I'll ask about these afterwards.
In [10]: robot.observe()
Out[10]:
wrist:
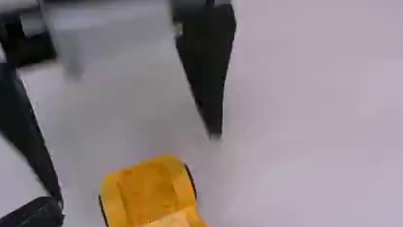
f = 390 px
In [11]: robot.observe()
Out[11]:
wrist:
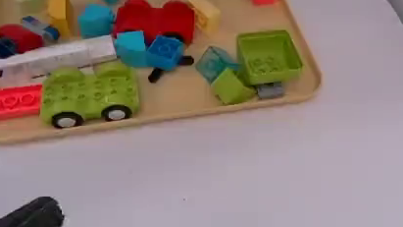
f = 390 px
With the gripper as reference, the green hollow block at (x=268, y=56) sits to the right.
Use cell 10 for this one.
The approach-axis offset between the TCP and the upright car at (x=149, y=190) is 0.121 m.
